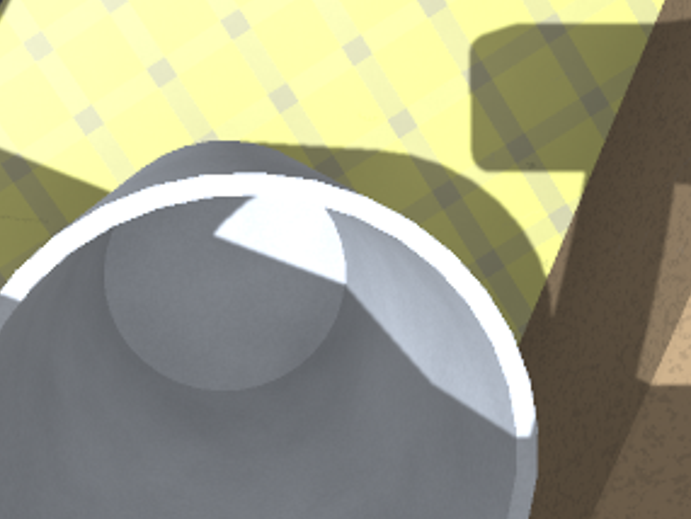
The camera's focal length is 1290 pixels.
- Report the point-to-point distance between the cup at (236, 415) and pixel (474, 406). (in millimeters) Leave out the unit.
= 84
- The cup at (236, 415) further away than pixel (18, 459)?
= yes
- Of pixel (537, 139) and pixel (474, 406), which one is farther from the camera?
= pixel (537, 139)
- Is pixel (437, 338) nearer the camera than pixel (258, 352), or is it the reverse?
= pixel (437, 338)
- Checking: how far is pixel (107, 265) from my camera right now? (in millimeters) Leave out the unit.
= 273
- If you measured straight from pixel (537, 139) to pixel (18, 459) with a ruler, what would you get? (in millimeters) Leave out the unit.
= 136
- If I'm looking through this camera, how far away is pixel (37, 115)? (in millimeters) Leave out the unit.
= 268
